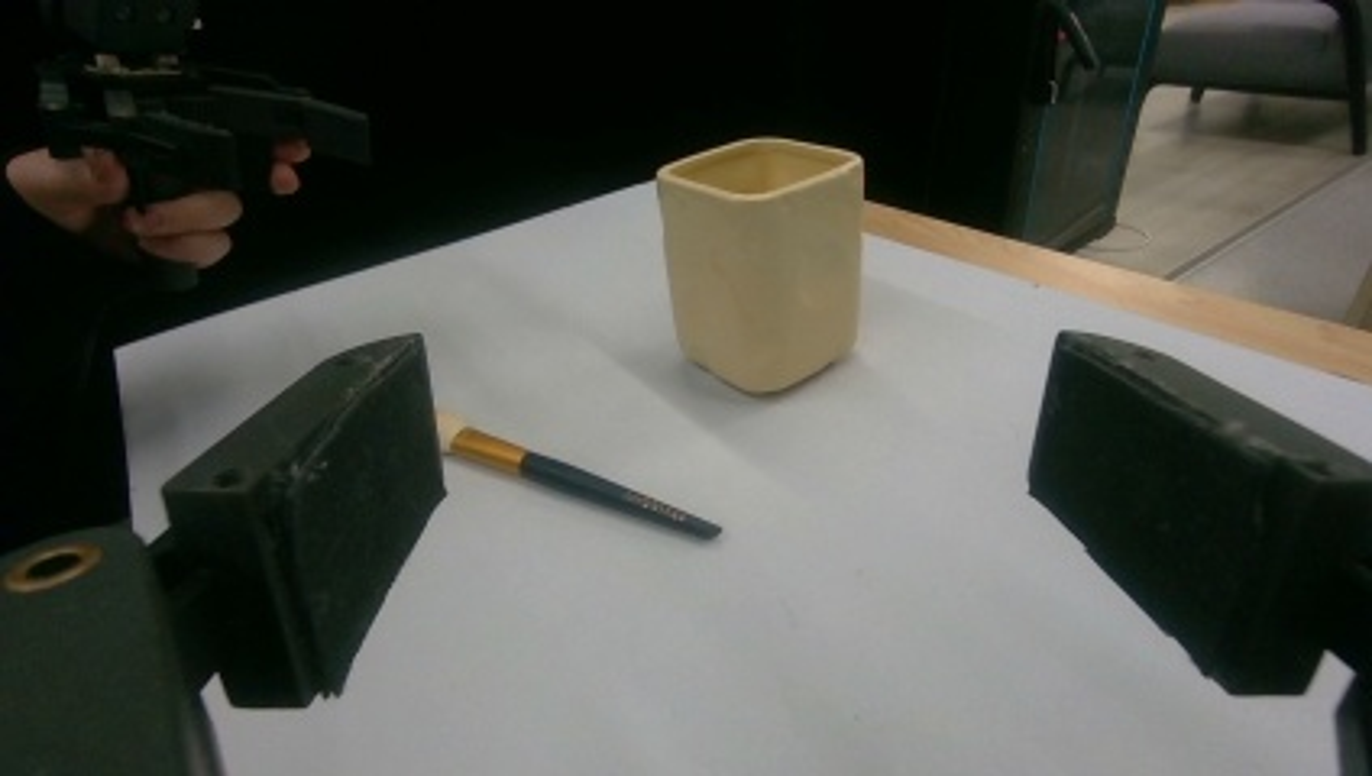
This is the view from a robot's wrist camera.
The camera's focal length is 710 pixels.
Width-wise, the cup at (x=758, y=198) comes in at ten centimetres.
